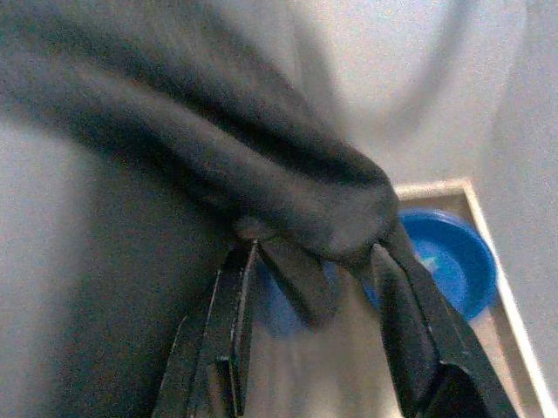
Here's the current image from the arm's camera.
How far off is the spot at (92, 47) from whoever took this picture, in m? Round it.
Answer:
0.07 m
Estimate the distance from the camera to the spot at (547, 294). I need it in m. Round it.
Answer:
0.52 m
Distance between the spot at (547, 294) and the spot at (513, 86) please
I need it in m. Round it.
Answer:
0.31 m
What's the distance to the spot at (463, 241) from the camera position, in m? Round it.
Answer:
0.71 m
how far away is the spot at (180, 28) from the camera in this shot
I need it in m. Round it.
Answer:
0.07 m
